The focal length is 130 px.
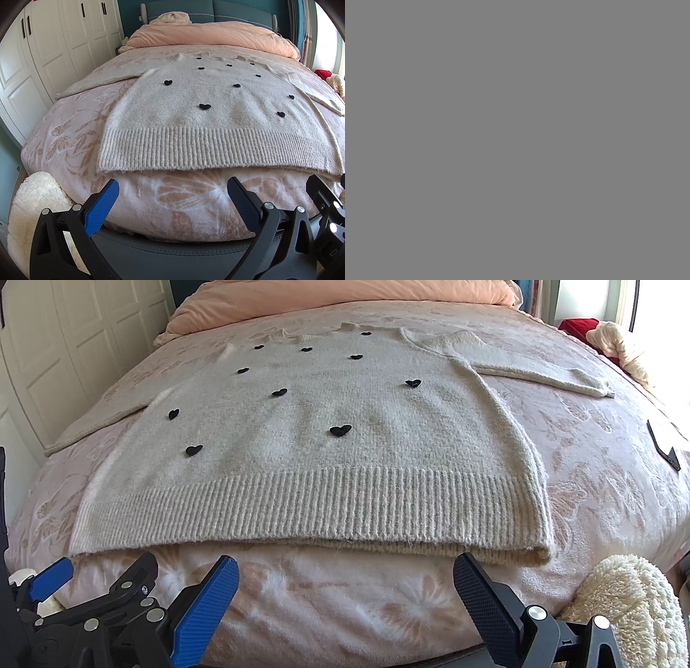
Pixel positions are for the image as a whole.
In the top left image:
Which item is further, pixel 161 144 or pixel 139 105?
pixel 139 105

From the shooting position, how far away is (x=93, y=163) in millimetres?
168

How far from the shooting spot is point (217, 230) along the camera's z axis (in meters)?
0.12

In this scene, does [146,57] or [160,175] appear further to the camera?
[146,57]

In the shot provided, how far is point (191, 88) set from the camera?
26.2 centimetres

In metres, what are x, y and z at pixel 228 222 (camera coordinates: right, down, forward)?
(0.062, 0.090, 0.115)

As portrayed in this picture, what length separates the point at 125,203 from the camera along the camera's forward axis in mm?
136

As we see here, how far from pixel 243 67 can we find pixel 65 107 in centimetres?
59.5

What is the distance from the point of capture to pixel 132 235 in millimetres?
137

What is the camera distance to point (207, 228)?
117 millimetres

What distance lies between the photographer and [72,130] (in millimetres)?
222

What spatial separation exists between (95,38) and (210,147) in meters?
1.77

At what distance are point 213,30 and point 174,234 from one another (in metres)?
1.13

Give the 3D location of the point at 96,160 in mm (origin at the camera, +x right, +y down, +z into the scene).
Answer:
(-111, 30, 172)

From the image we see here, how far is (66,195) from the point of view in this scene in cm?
15.1

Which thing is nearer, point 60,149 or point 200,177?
point 200,177

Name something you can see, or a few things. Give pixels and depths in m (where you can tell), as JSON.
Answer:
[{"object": "peach duvet", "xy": [211, 36], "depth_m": 0.724}, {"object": "white wardrobe", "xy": [47, 49]}, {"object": "bed", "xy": [168, 207], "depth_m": 0.132}, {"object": "beige knit sweater", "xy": [215, 116], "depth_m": 0.192}, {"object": "pink floral blanket", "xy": [71, 133], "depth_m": 0.216}]

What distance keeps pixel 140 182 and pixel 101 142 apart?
0.08m
